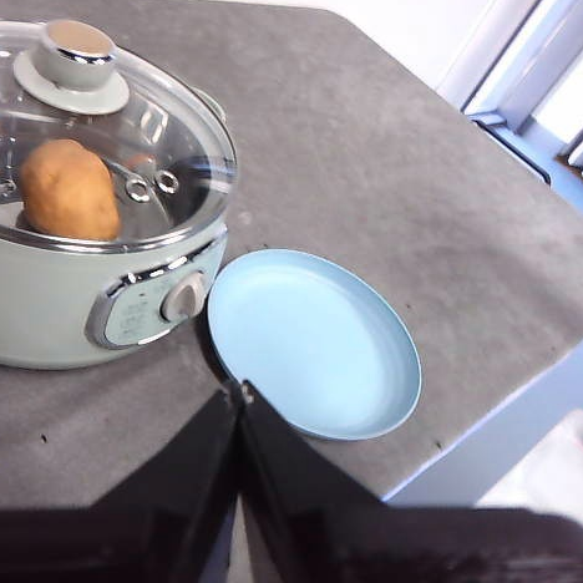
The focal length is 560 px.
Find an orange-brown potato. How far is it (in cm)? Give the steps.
Location: (66, 181)
Endpoints: (23, 201), (111, 183)
Size in the image = √((111 - 23)² + (201 - 183)²) = 90 px
True size ≈ 6.1 cm
Distance from the camera = focal length × true size / size in the image = 560 × 6.1 / 90 = 38.0 cm
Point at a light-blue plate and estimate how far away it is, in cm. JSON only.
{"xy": [300, 328], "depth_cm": 50.3}
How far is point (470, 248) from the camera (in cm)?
71.1
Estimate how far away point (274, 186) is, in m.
0.659
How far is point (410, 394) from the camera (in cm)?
47.6
